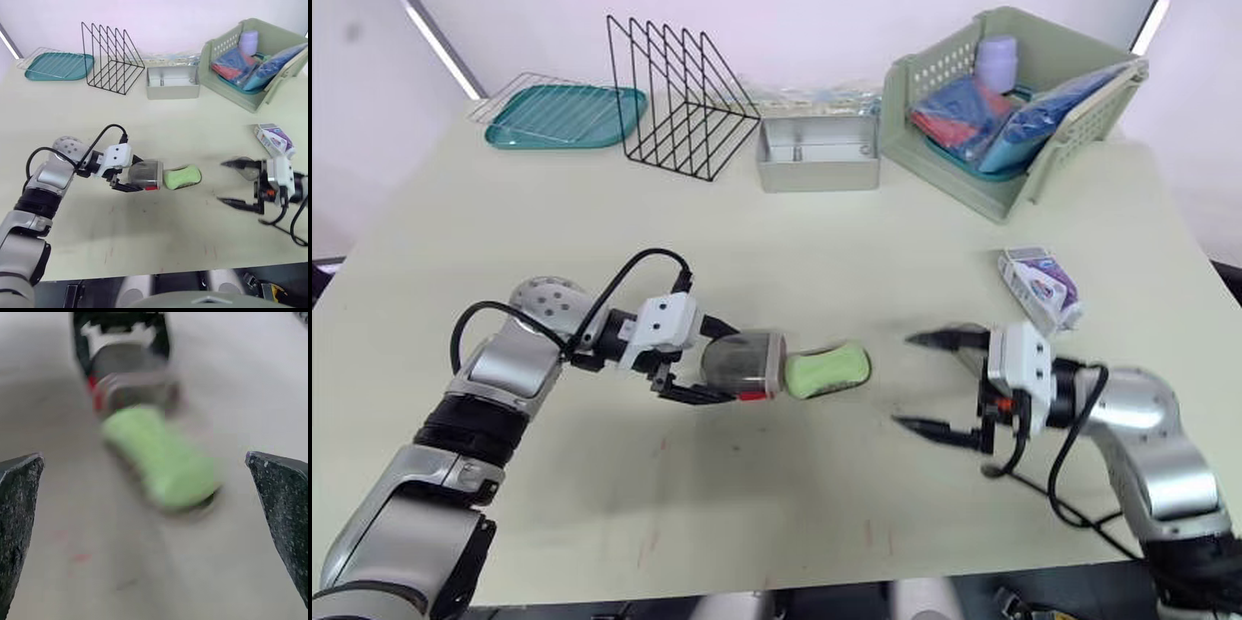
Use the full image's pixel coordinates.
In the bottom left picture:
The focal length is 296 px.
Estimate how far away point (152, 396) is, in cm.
23.4
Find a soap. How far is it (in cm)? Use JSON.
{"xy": [162, 460], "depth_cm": 18.7}
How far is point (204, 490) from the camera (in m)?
0.183
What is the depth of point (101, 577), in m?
0.151
